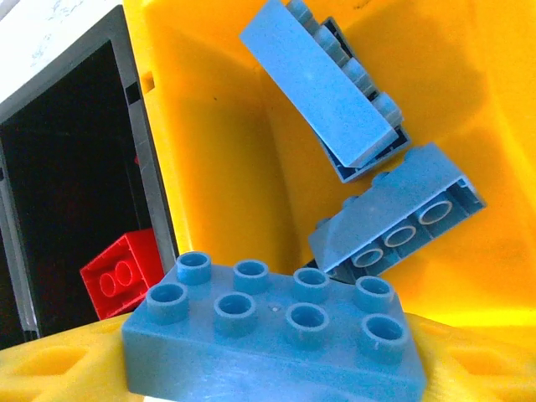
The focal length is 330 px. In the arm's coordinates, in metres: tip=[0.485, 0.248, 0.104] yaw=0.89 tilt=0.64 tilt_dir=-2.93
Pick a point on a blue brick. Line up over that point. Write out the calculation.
Blue brick: at (272, 336)
Where the gripper would land: (269, 330)
Offset right in the image ≈ 0.012 m
Offset up in the image ≈ 0.008 m
Image right, in the arm's axes = (cos(yaw), sin(yaw)) = (cos(0.89), sin(0.89)) = (0.629, 0.777)
Image up, in the arm's axes = (-sin(yaw), cos(yaw)) = (-0.777, 0.629)
Move = offset right · image right + offset up · image up = 0.012 · (0.629, 0.777) + 0.008 · (-0.777, 0.629) = (0.001, 0.014) m
Target = tip + move = (0.485, 0.248) + (0.001, 0.014) = (0.486, 0.262) m
Length of the move = √(0.001² + 0.014²) = 0.014 m
Lined up before moving (within 0.02 m)? 0.014 < 0.02, so yes
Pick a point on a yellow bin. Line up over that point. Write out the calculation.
Yellow bin: at (210, 126)
Where the gripper would land: (269, 330)
Offset right in the image ≈ -0.042 m
Offset up in the image ≈ 0.065 m
Image right, in the arm's axes = (cos(yaw), sin(yaw)) = (cos(0.89), sin(0.89)) = (0.629, 0.777)
Image up, in the arm's axes = (-sin(yaw), cos(yaw)) = (-0.777, 0.629)
Move = offset right · image right + offset up · image up = -0.042 · (0.629, 0.777) + 0.065 · (-0.777, 0.629) = (-0.077, 0.008) m
Target = tip + move = (0.485, 0.248) + (-0.077, 0.008) = (0.408, 0.256) m
Length of the move = √((-0.077)² + 0.008²) = 0.077 m
Lined up before moving (within 0.02 m)? 0.077 ≥ 0.02, so no
